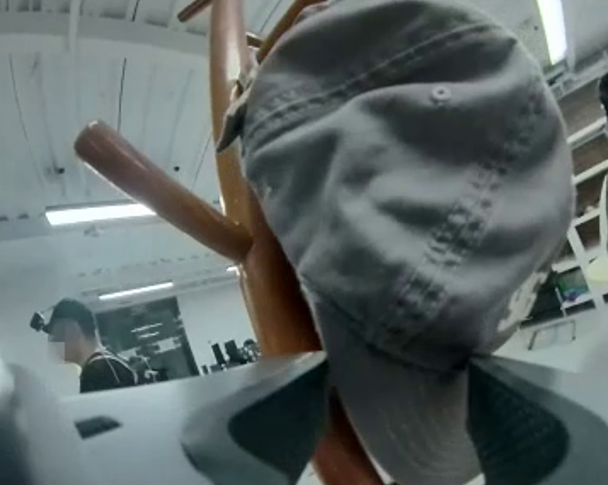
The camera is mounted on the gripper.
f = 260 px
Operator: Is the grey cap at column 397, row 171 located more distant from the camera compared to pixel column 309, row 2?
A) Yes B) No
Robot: B) No
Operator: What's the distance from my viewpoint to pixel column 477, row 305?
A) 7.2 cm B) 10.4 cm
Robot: A) 7.2 cm
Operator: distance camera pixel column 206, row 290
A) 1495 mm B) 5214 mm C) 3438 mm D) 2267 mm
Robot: B) 5214 mm
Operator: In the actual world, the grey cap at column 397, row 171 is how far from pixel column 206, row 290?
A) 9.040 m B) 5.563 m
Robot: B) 5.563 m
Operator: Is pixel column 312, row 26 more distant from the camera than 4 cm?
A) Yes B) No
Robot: A) Yes
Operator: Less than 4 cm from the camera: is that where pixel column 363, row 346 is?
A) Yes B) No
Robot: B) No
